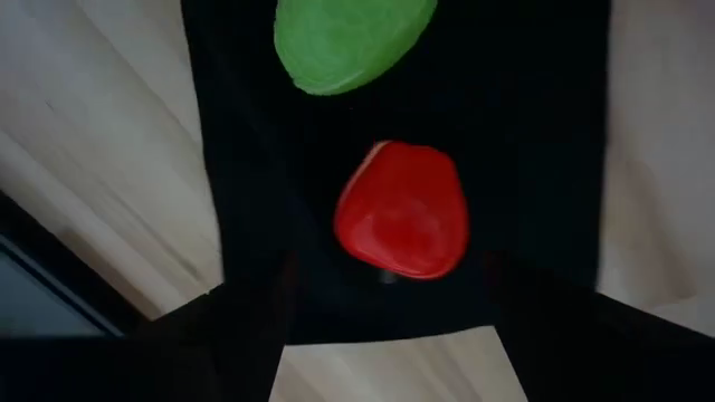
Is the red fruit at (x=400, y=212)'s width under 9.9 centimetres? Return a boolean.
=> true
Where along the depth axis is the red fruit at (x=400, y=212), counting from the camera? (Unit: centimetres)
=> about 13.7 centimetres
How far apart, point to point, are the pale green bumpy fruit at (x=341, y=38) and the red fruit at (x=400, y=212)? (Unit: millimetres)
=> about 64 millimetres
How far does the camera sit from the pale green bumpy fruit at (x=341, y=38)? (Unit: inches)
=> about 4.3 inches
